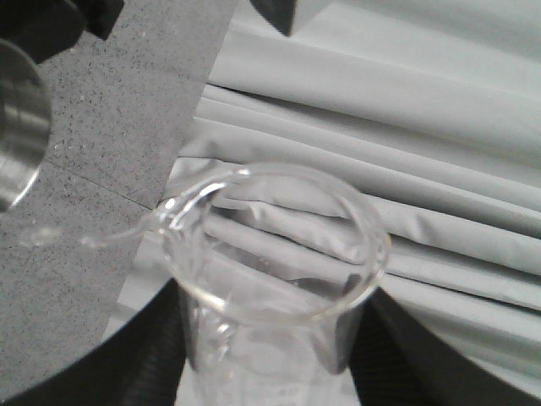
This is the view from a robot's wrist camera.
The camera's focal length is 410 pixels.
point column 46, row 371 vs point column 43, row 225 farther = point column 46, row 371
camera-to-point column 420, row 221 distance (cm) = 54.3
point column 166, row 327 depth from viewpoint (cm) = 8.9
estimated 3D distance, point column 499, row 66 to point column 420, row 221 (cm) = 27.1
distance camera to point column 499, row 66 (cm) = 61.2
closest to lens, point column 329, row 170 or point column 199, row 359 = point column 199, row 359
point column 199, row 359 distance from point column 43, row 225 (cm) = 29.6
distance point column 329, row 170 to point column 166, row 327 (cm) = 48.9
